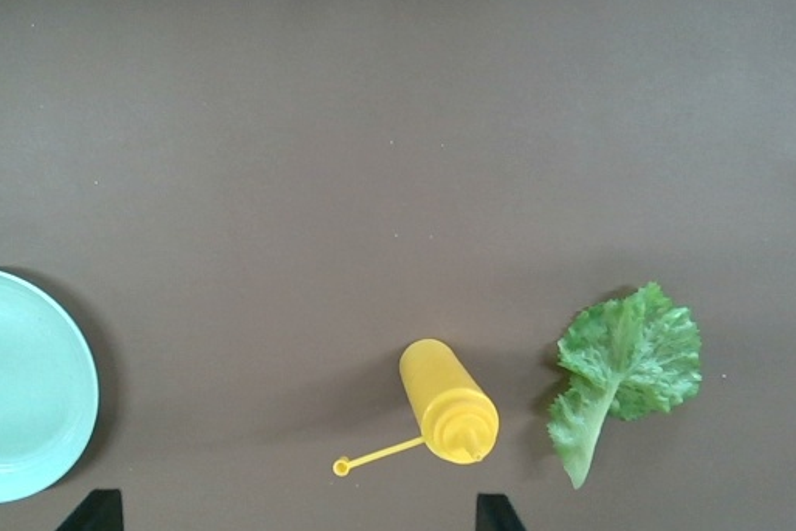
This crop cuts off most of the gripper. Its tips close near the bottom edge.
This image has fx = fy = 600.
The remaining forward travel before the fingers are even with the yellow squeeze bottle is 0.19 m.
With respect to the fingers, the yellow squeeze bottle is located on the right.
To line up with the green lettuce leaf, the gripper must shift right.
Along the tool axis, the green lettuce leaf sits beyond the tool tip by 0.32 m.
